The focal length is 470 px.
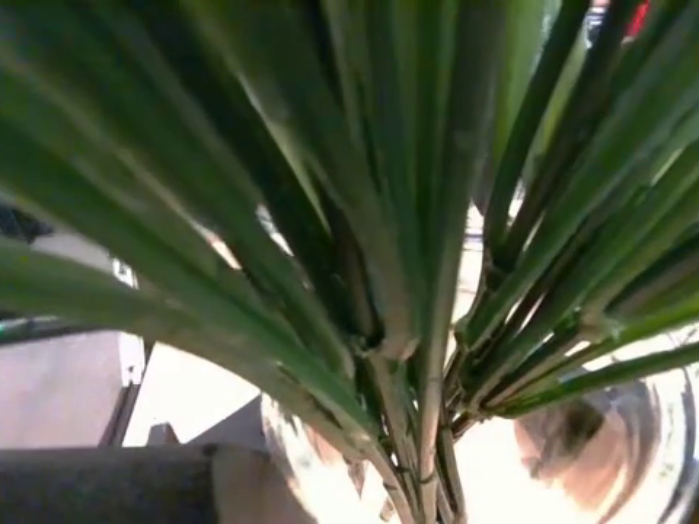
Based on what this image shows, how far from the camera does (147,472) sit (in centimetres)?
3.7

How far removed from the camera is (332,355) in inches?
2.66

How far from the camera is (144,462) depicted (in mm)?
37

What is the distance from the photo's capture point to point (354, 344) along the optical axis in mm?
68

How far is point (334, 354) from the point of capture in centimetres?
6.8

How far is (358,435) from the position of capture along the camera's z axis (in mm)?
74

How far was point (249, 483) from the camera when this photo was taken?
0.043 m

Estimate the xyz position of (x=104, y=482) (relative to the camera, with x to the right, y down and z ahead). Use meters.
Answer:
(-0.018, 0.017, 0.037)

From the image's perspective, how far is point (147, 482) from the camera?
0.037 metres

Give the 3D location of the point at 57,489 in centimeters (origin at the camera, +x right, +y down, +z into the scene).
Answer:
(-2.2, 1.7, 3.8)

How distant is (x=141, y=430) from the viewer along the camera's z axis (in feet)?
1.733
